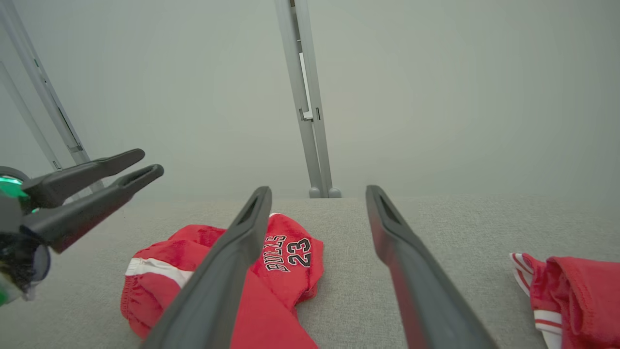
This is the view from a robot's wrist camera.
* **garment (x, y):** (286, 251)
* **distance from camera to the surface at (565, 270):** 7.2 inches.
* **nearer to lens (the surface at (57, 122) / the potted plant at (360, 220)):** Not in view.
